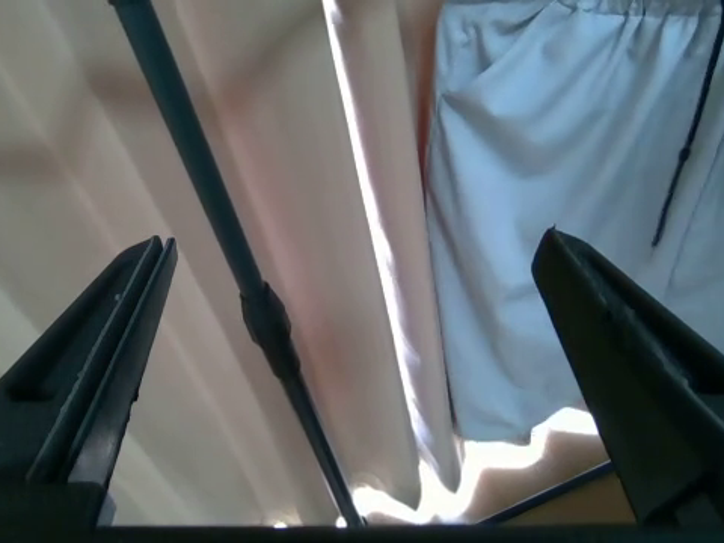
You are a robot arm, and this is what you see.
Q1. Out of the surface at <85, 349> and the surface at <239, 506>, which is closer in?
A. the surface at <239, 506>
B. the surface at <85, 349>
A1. B.

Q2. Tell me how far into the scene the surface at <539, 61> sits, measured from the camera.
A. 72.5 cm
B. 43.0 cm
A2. B.

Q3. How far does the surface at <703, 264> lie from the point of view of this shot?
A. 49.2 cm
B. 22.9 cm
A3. A.

